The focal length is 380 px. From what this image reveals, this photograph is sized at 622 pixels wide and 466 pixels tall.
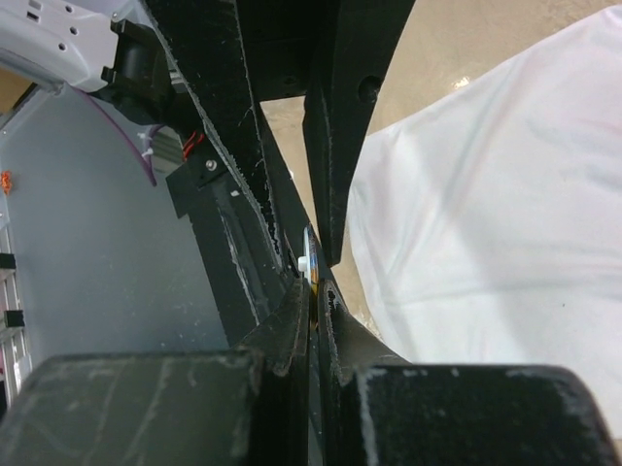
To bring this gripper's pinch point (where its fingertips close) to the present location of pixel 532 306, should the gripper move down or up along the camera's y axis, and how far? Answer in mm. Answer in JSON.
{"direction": "down", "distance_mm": 38}

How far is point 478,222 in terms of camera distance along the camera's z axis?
1.121 feet

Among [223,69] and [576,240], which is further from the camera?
[576,240]

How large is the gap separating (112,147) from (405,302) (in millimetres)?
501

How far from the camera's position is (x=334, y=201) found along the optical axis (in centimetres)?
14.4

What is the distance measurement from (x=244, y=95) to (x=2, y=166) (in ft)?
2.824

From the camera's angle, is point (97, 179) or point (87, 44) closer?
point (87, 44)

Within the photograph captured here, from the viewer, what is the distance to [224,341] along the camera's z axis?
449 mm

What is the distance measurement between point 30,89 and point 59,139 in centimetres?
14.7

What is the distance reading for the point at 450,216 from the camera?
352 mm

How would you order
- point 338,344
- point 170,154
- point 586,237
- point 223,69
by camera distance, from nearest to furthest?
1. point 338,344
2. point 223,69
3. point 586,237
4. point 170,154

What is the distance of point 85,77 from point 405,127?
31.0 cm

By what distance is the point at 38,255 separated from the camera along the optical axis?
64.4 centimetres

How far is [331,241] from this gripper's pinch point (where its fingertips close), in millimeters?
19

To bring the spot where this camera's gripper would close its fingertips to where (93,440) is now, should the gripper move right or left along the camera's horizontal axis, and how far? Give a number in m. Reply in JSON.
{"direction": "left", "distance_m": 0.016}

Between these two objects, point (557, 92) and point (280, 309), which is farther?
point (557, 92)

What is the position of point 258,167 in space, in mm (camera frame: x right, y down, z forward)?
(-21, -24, 130)

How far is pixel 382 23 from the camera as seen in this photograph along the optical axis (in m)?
0.100

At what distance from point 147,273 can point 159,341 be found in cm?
9.4

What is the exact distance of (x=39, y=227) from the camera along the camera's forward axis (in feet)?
2.133

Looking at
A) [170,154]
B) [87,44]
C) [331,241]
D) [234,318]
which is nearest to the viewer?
[331,241]

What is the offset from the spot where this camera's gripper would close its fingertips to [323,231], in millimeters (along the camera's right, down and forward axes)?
(3, -21, 7)

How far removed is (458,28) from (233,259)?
342mm

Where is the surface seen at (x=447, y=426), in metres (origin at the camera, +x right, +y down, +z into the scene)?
(0.010, 0.015, 0.030)

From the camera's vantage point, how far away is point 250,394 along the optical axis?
0.111ft

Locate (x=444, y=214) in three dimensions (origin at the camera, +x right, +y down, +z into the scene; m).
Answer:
(0.117, -0.023, 0.355)

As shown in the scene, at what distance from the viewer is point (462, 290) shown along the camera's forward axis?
1.122 feet
